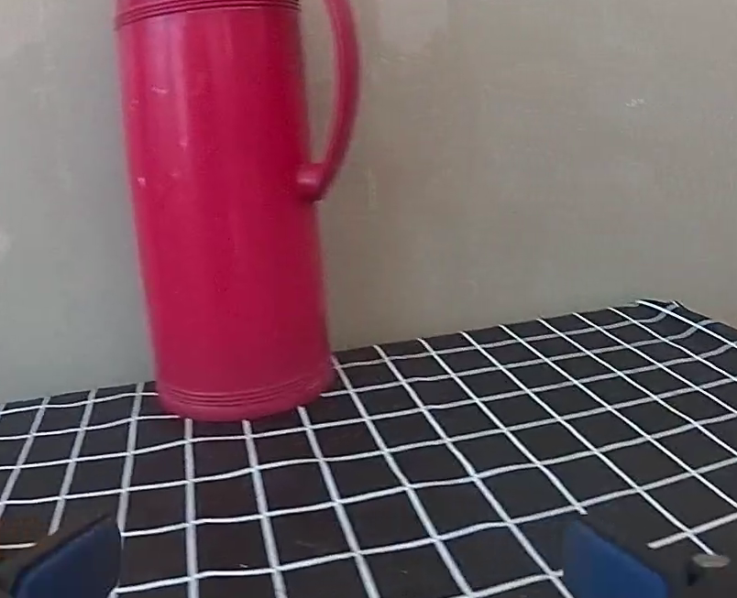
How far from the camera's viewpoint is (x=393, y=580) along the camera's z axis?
0.275 metres

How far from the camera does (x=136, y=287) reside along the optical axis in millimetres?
523

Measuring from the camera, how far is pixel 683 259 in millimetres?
646

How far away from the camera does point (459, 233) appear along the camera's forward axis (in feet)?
1.899

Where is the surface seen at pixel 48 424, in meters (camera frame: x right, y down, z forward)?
(-0.228, 0.086, 0.442)

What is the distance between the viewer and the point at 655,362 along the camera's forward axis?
484mm

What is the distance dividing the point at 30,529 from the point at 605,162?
1.804ft

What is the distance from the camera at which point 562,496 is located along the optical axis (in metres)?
0.327

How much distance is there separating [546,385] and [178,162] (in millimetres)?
287

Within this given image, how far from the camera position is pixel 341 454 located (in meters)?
0.386

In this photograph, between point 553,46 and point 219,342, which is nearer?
point 219,342

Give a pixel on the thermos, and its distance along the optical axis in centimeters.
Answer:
(232, 147), 40.8 centimeters

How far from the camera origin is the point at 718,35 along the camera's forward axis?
0.602 metres

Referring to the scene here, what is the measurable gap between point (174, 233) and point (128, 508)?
176mm

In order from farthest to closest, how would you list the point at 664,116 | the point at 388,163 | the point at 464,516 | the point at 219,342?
the point at 664,116
the point at 388,163
the point at 219,342
the point at 464,516

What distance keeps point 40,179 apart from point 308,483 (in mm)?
323

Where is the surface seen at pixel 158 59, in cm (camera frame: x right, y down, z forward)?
(-12.9, -15.2, 39.4)

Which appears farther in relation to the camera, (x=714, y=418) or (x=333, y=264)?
(x=333, y=264)
